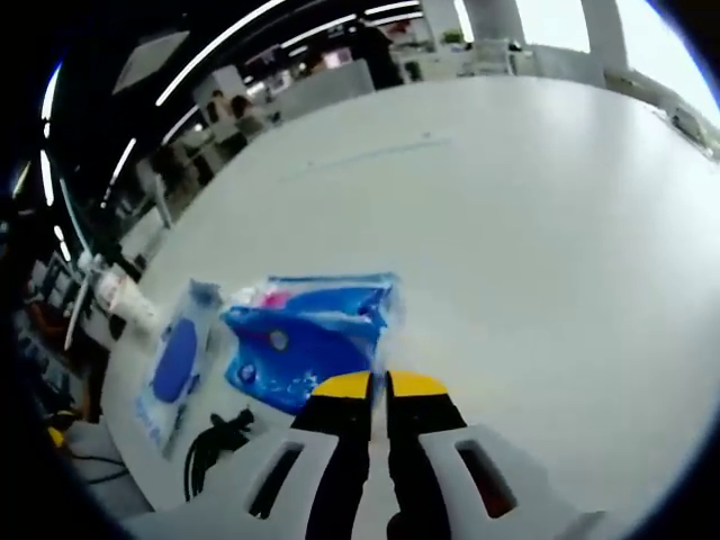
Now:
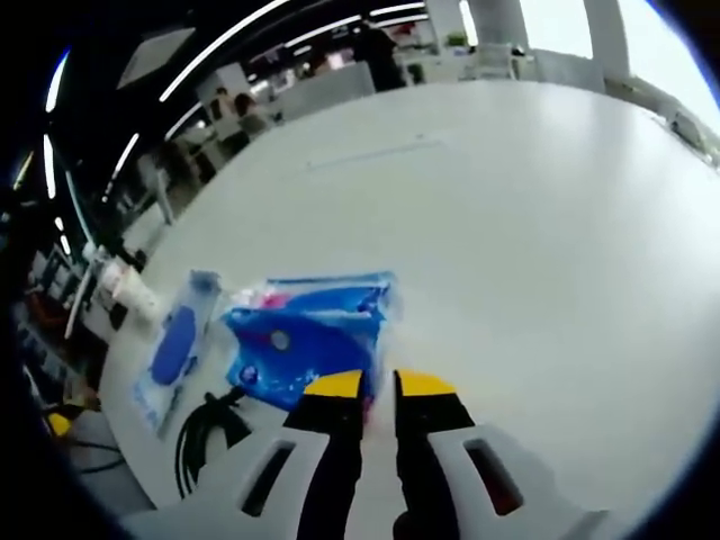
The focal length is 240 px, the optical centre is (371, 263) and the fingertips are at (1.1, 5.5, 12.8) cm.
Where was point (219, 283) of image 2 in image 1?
[220, 294]
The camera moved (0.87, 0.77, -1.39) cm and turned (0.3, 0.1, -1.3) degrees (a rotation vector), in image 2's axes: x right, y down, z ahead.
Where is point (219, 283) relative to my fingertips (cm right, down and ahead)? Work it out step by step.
Match in image 1: (220, 294)
Lens distortion: too large to triangulate
Depth by eye ≈ 25.2 cm
Right of the camera ≈ -18.8 cm
Down from the camera ≈ 2.5 cm
From the fingertips = (right, down, depth) - fingertips = (-18.8, 2.5, 25.2) - (1.1, 5.5, 12.8) = (-19.9, -3.0, 12.4) cm
Between the fingers? no
